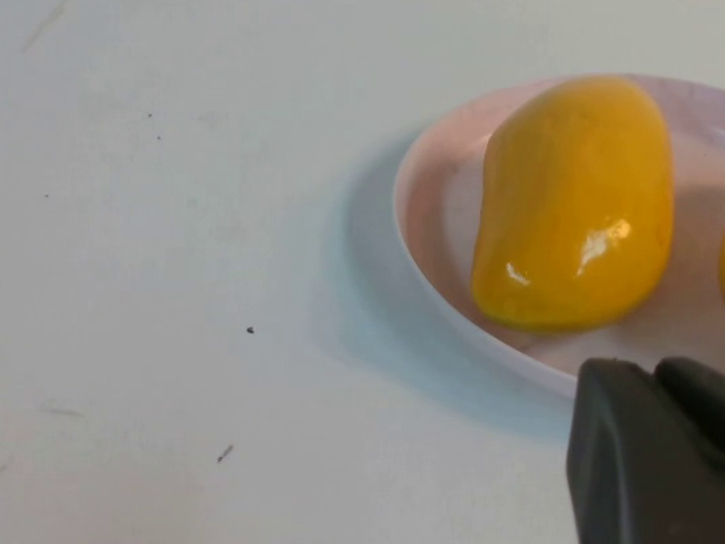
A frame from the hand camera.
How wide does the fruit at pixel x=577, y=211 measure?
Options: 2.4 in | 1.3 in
2.4 in

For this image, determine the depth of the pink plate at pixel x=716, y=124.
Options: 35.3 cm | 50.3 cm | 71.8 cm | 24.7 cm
35.3 cm

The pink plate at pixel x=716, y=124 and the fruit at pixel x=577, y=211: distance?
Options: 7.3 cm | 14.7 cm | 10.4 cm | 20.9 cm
14.7 cm

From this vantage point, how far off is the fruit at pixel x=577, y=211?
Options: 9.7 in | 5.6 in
9.7 in

